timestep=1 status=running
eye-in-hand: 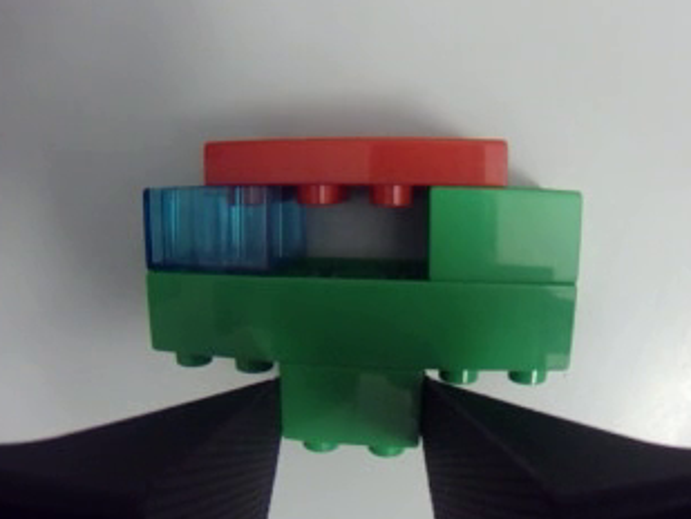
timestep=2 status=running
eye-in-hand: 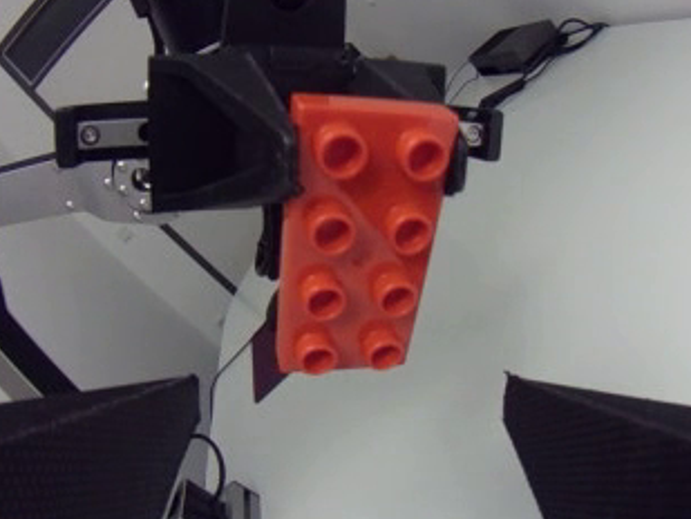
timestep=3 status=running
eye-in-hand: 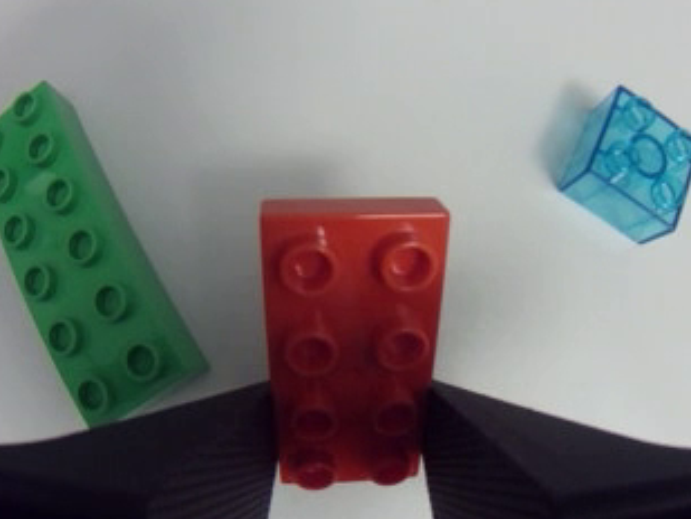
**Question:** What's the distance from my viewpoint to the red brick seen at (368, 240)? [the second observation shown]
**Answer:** 0.105 m

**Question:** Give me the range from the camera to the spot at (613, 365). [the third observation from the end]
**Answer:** 0.140 m

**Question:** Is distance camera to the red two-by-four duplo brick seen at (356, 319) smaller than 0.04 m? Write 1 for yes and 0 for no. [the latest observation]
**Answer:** 0

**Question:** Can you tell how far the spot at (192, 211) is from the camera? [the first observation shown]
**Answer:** 0.104 m

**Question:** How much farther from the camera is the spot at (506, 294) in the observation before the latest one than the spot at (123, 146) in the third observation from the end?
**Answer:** 0.336 m

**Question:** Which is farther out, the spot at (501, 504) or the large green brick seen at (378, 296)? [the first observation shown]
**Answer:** The large green brick seen at (378, 296)

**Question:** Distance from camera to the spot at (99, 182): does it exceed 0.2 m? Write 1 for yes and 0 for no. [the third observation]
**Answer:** 0

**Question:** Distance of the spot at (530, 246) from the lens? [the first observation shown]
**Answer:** 0.092 m

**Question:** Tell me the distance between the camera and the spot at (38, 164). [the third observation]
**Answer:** 0.116 m

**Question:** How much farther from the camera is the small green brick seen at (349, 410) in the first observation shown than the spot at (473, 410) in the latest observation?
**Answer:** 0.024 m

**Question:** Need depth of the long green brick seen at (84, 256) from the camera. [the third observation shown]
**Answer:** 0.113 m

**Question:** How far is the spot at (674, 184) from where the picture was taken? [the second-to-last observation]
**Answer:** 0.397 m

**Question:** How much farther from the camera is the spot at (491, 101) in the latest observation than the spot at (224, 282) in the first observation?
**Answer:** 0.039 m

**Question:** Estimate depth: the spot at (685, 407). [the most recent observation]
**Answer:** 0.125 m

